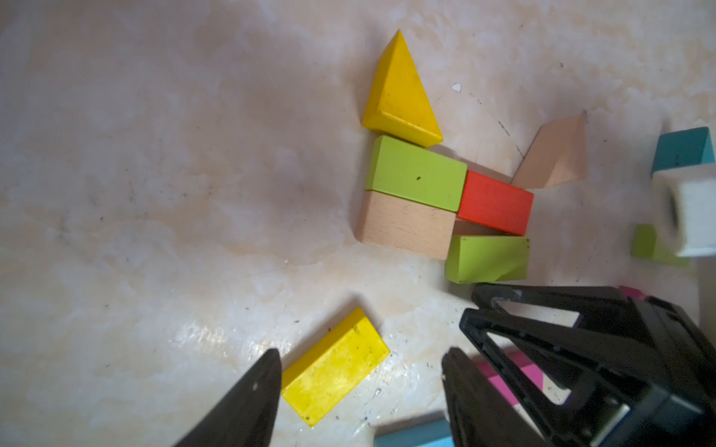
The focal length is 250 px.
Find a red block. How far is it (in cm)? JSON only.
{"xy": [496, 205], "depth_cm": 16.9}
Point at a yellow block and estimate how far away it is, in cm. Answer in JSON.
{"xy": [336, 364], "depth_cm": 14.5}
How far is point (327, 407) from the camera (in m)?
0.146
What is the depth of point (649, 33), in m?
0.224
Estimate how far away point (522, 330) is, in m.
0.131
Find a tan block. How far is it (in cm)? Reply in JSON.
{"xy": [401, 224], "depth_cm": 15.0}
